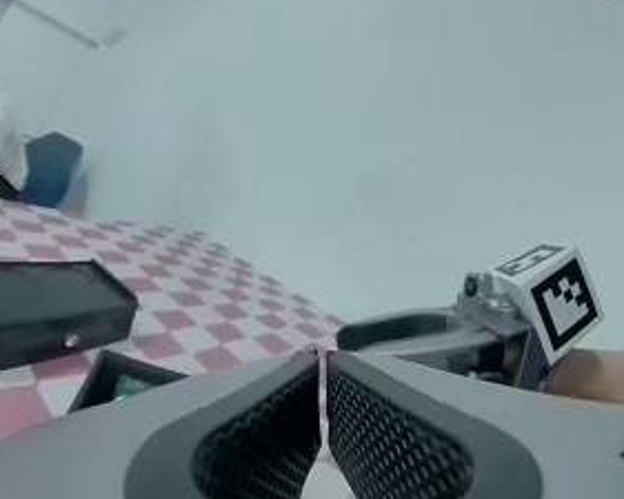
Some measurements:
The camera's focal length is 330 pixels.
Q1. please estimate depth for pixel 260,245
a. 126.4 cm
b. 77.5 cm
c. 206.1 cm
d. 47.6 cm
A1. a.

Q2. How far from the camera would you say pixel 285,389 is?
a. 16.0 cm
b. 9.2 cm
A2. b.

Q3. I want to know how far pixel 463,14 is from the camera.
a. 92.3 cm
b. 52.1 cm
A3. a.

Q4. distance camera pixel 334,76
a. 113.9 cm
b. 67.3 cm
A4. a.

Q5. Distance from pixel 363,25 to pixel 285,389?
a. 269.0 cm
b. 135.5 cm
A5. b.

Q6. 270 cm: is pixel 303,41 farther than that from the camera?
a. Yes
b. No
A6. b.

